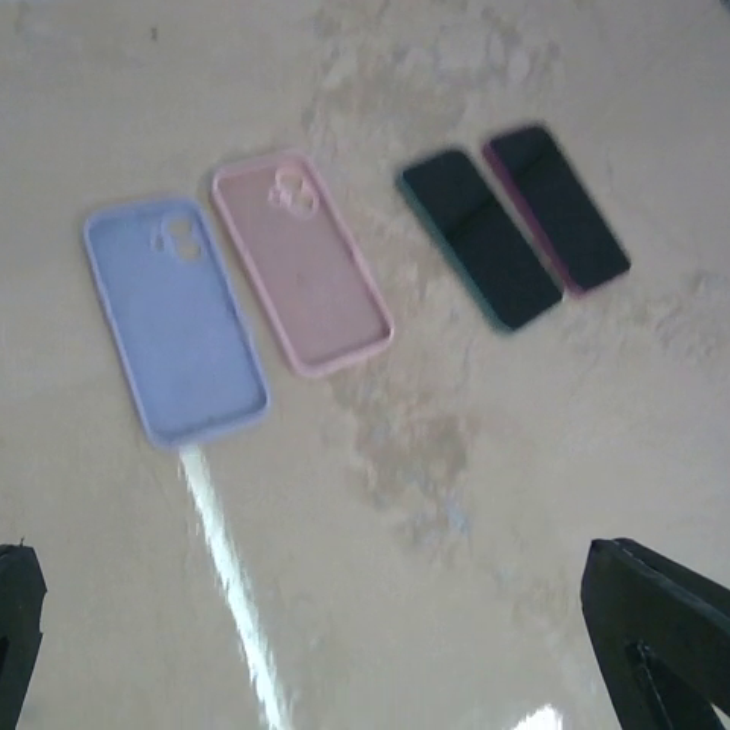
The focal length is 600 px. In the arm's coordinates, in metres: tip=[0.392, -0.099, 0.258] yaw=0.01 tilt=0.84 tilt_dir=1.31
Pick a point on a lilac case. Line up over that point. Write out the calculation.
Lilac case: pixel (187, 356)
Going straight down, the gripper lands at: (184, 587)
Gap right in the picture ≈ -0.006 m
Gap up in the picture ≈ 0.130 m
Picture right, in the arm's axes = (cos(yaw), sin(yaw)) = (cos(0.01), sin(0.01)) = (1.000, 0.010)
Picture up, in the arm's axes = (-sin(yaw), cos(yaw)) = (-0.010, 1.000)
Move = gap right * picture right + gap up * picture up = -0.006 * (1.000, 0.010) + 0.130 * (-0.010, 1.000) = (-0.007, 0.130) m
New position = tip + move = (0.392, -0.099) + (-0.007, 0.130) = (0.385, 0.031) m
Length of the move = sqrt((-0.007)^2 + 0.130^2) = 0.130 m
Lined up to begin with (within 0.02 m)? 0.130 >= 0.02, so no
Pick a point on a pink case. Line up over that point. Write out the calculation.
Pink case: pixel (306, 266)
Going straight down, the gripper lands at: (184, 587)
Gap right in the picture ≈ 0.069 m
Gap up in the picture ≈ 0.201 m
Picture right, in the arm's axes = (cos(yaw), sin(yaw)) = (cos(0.01), sin(0.01)) = (1.000, 0.010)
Picture up, in the arm's axes = (-sin(yaw), cos(yaw)) = (-0.010, 1.000)
Move = gap right * picture right + gap up * picture up = 0.069 * (1.000, 0.010) + 0.201 * (-0.010, 1.000) = (0.067, 0.202) m
New position = tip + move = (0.392, -0.099) + (0.067, 0.202) = (0.459, 0.103) m
Length of the move = sqrt(0.067^2 + 0.202^2) = 0.213 m
Lined up to begin with (within 0.02 m)? 0.213 >= 0.02, so no
